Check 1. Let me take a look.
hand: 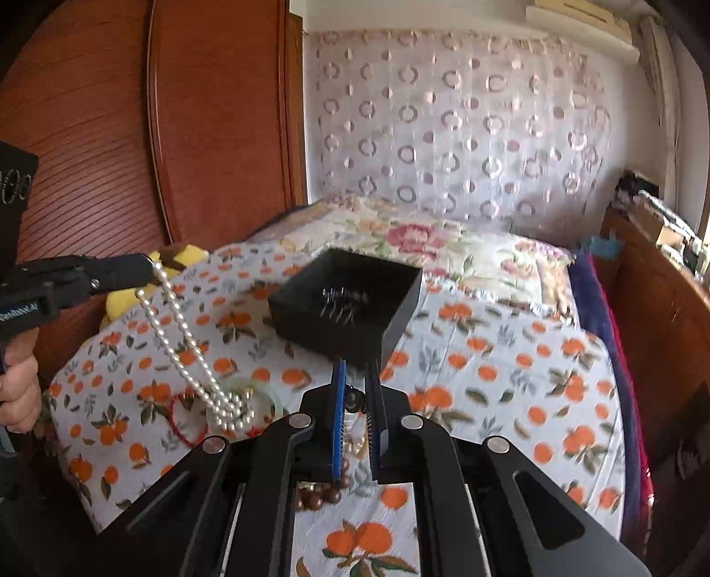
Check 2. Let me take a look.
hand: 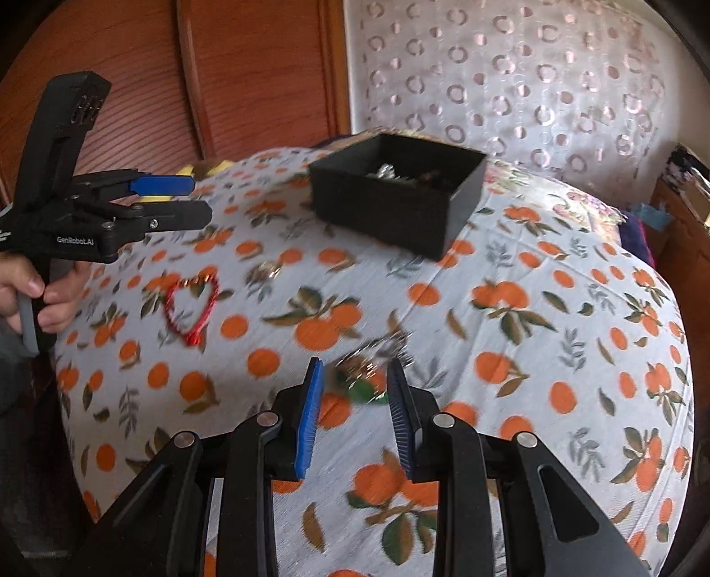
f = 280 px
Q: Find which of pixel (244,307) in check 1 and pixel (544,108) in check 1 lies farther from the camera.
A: pixel (544,108) in check 1
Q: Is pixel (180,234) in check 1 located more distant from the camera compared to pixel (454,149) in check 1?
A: no
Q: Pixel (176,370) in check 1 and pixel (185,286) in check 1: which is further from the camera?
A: pixel (185,286) in check 1
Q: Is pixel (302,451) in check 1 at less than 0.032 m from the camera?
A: no
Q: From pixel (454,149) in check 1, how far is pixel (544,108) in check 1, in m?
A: approx. 0.783 m
